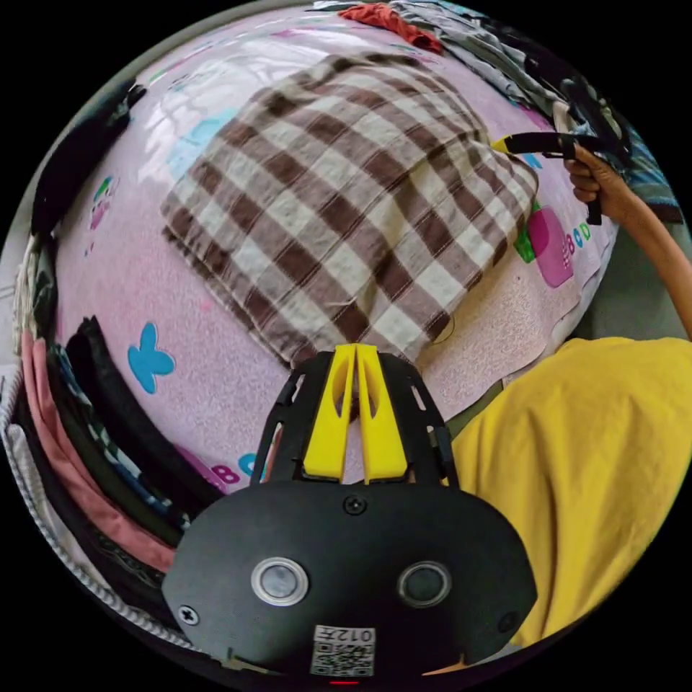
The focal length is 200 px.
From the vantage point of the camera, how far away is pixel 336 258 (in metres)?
0.177

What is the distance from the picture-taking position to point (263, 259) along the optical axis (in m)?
0.172

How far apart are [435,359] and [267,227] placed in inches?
9.49

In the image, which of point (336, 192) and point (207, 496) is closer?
point (336, 192)

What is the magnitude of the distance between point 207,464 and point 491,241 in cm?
49.0

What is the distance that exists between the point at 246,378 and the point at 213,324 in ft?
0.252

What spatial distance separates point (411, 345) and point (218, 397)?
0.244 m

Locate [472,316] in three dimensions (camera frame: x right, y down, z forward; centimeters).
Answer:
(16.3, -4.6, 23.4)

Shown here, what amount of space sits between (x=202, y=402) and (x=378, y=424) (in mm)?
260

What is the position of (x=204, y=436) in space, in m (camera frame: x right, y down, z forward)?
(-0.207, 0.121, 0.235)

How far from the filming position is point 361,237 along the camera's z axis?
171 millimetres

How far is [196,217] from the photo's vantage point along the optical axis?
0.163 meters

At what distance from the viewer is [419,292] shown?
18.2 centimetres

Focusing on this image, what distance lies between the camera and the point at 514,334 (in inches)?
9.33

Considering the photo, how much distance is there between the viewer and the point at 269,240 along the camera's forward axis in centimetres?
16.8

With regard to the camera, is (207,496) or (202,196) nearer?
(202,196)

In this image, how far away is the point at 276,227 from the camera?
0.542 ft

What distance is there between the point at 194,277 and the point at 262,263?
4.34 inches

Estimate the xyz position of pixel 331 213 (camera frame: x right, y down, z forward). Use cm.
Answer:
(-1.4, -12.8, 16.2)

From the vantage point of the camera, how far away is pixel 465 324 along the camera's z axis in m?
0.236
